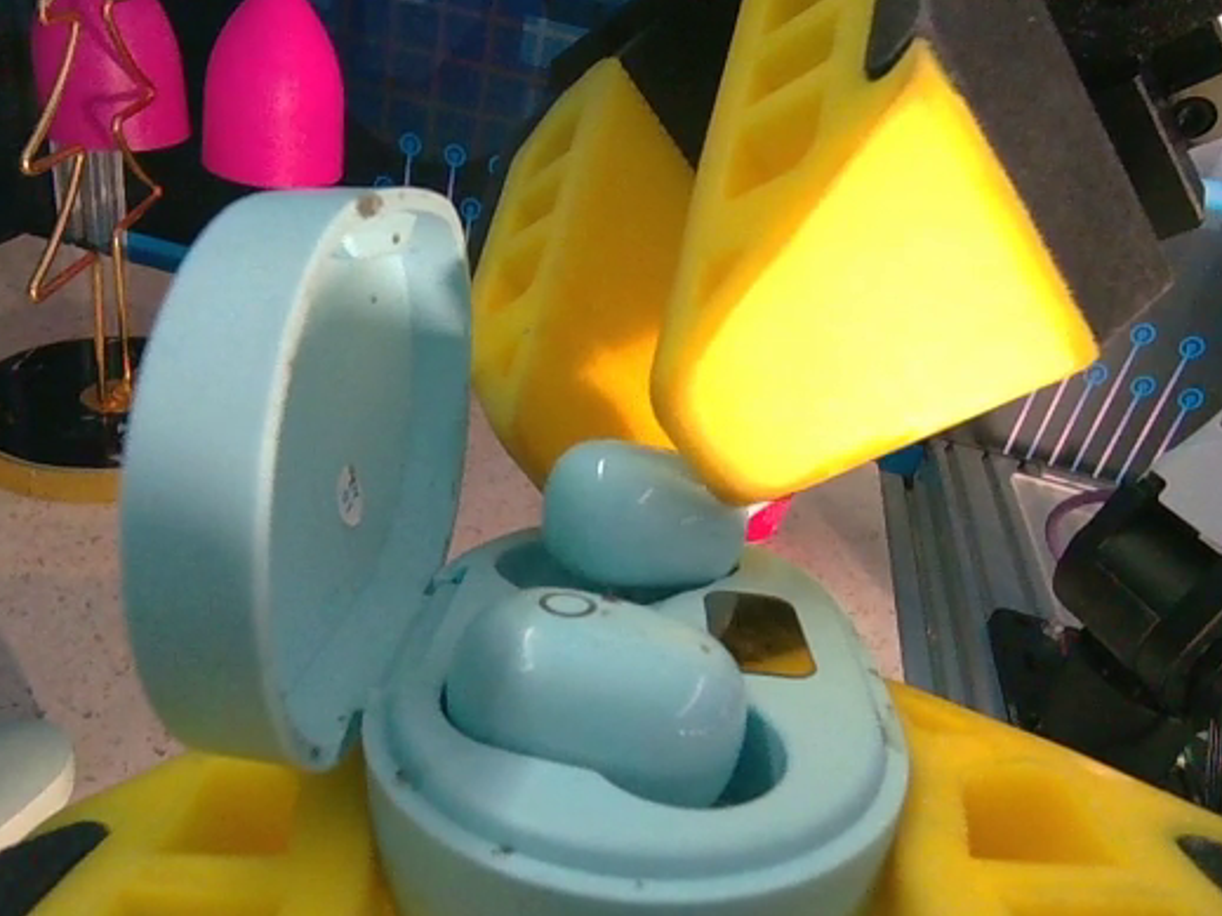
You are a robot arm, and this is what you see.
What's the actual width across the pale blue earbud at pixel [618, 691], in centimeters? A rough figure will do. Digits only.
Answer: 1
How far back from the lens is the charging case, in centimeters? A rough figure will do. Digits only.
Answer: 6
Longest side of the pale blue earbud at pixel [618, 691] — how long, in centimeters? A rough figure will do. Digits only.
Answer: 2
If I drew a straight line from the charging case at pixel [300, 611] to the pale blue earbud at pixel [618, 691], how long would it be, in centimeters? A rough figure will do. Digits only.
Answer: 2
